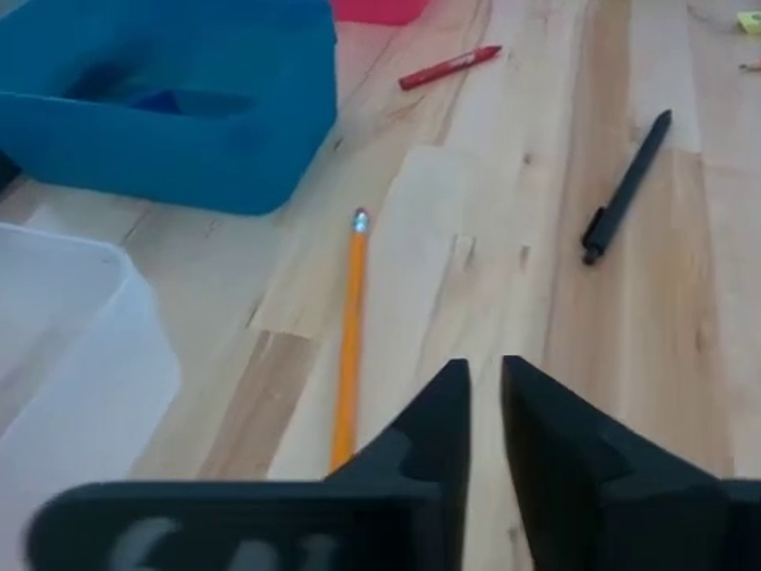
1. I need the approach-axis distance from the fingertips to the blue bin @ 83,68.
26.7 centimeters
2. Please report the left/right offset of the black pen @ 604,224 from the gripper.
right: 7.7 centimeters
3. Follow the gripper's pointing line: does it get within 3.7 centimeters of the pencil @ 343,441? (Y/N)
N
